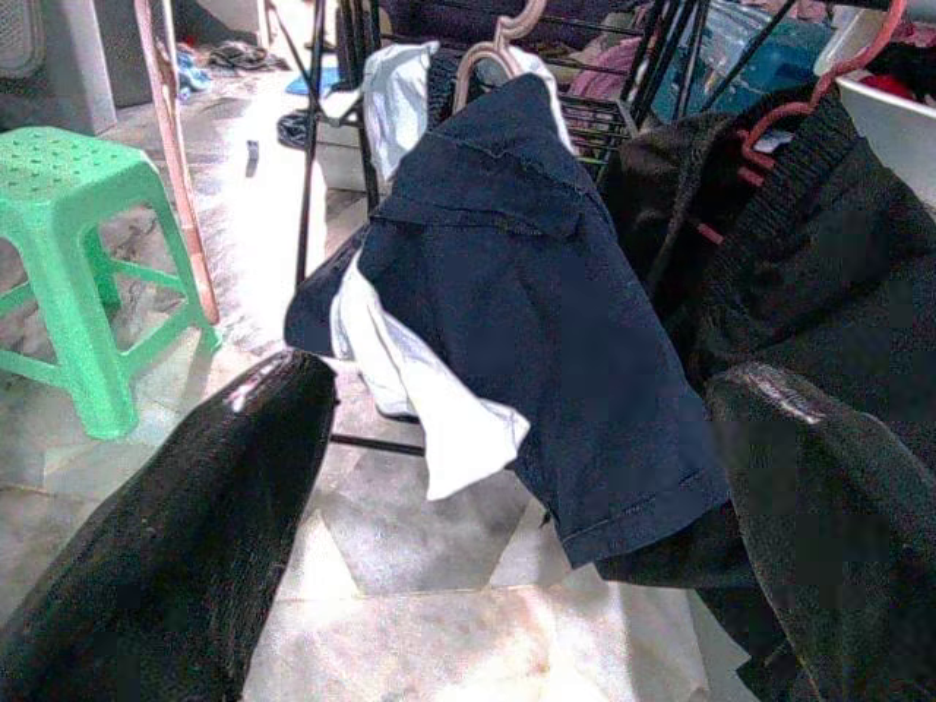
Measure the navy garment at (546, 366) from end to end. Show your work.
Physical size ≈ 27.1 cm
Edge pixels: (430, 133), (637, 548)
Size in the image = √((637 − 430)² + (548 − 133)²) = 464 px
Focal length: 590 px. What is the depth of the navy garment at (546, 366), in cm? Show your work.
Depth = focal length × physical size / size in the image = 590 × 27.1 / 464 = 34.5 cm
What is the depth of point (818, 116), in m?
0.324
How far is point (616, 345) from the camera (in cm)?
34.4
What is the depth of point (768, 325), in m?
0.354
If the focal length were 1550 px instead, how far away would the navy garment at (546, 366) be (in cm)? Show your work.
Depth = focal length × physical size / size in the image = 1550 × 27.1 / 464 = 90.5 cm
